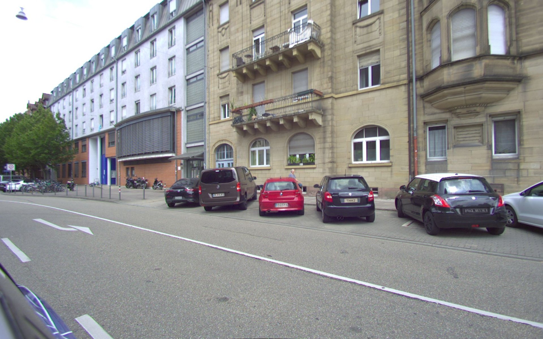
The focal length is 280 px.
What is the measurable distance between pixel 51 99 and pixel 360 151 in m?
68.9

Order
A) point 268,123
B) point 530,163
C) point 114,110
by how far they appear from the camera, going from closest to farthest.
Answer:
1. point 530,163
2. point 268,123
3. point 114,110

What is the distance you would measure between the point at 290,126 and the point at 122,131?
23276 mm

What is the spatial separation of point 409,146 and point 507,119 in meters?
3.58

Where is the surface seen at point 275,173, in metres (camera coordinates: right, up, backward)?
(0.53, -0.29, -17.55)

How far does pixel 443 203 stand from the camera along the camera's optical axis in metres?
6.90

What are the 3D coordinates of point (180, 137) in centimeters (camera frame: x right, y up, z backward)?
(-790, 273, -2560)

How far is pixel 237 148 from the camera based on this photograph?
66.3 ft

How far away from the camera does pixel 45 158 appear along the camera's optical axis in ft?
126

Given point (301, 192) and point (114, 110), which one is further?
point (114, 110)

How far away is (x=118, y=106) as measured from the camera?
114 feet

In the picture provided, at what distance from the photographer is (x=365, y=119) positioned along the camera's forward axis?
46.8ft

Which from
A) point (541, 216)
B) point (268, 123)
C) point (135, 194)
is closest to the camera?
point (541, 216)

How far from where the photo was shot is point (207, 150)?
22853 millimetres

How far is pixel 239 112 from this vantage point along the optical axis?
19.4 meters

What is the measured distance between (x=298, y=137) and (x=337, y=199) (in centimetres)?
859

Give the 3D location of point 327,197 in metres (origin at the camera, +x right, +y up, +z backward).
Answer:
(1.88, -0.88, -8.77)

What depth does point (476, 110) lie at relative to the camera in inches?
440

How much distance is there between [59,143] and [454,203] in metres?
46.6

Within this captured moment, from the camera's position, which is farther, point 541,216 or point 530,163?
point 530,163

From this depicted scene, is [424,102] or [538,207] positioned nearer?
[538,207]

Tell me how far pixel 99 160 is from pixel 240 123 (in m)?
30.7

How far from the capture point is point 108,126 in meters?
36.9
